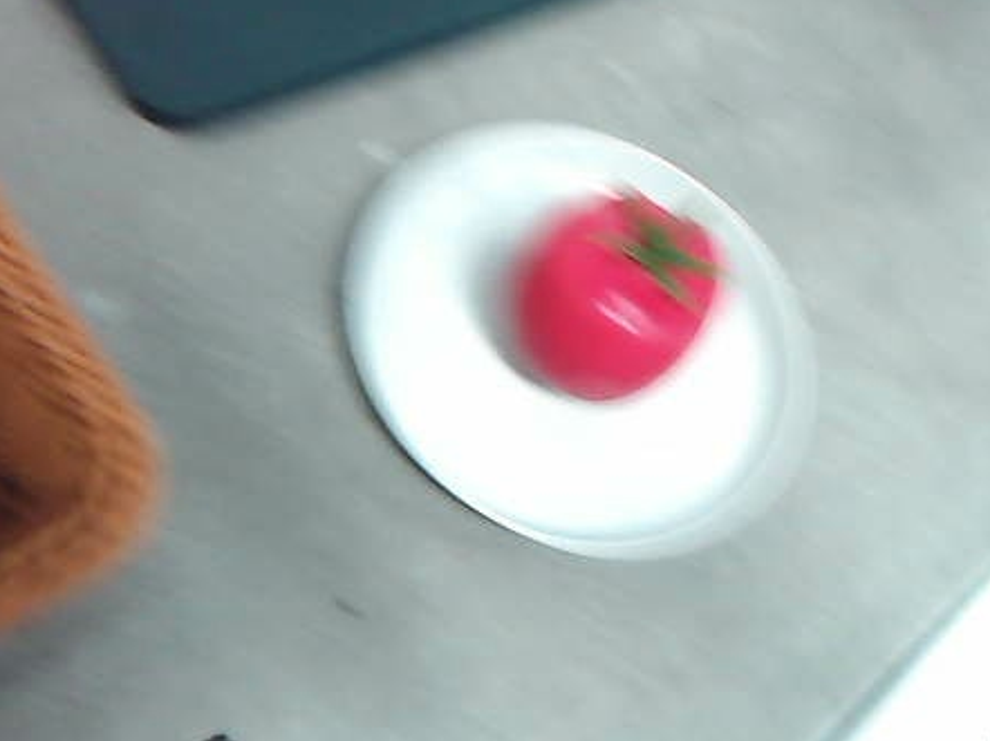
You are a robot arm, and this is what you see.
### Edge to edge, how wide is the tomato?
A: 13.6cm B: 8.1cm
B

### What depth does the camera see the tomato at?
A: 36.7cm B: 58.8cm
A

